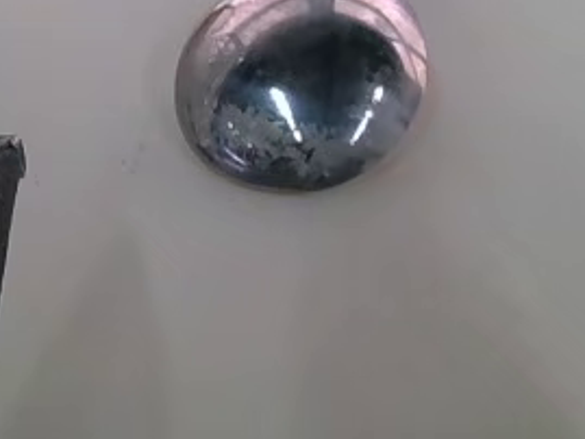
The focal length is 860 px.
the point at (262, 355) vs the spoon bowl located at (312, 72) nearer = the point at (262, 355)
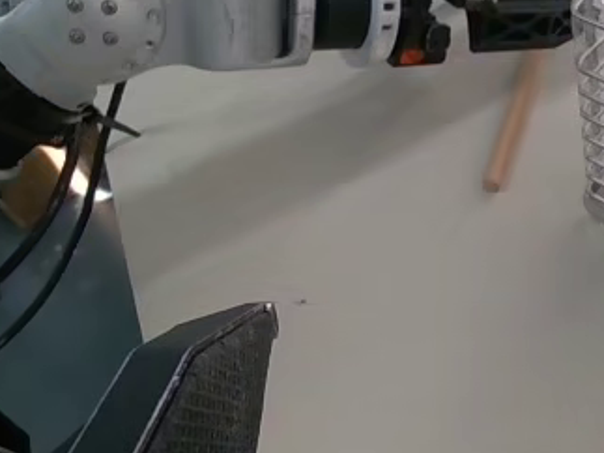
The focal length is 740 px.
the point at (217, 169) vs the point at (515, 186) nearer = the point at (515, 186)
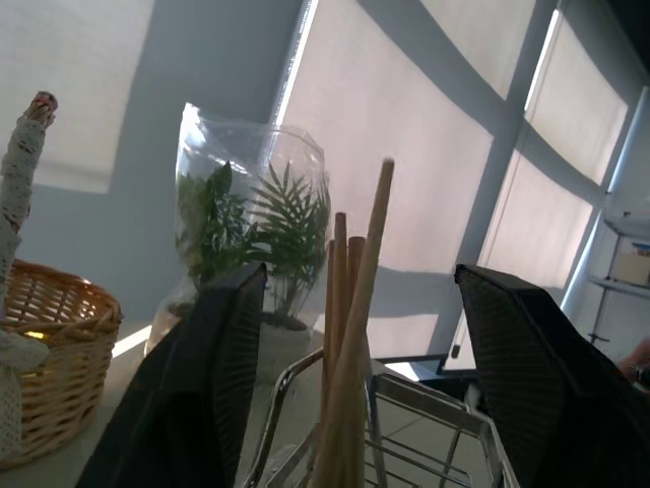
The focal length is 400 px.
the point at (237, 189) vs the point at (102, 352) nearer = the point at (102, 352)
